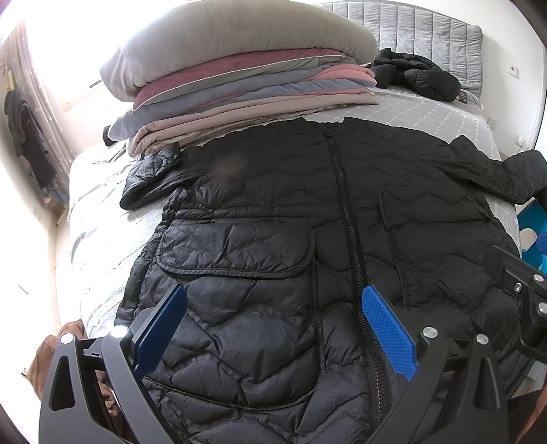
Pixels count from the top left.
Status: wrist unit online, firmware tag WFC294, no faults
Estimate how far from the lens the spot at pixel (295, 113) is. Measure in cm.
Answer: Somewhere near 61.2 cm.
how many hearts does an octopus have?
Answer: Three hearts
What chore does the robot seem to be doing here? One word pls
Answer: Folding
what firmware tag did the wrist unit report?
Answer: The wrist unit reported firmware tag WFC294.
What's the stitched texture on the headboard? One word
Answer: Quilted
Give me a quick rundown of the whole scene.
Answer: A black padded jacket is spread out on a bed with its long zipper running down the front. Behind it are a stack of folded fabrics and a bunched-up dark item near the headboard. Black gripper parts with blue pads reach in from the bottom and right edges.
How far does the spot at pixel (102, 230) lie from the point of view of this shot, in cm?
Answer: 36.3 cm from the camera.
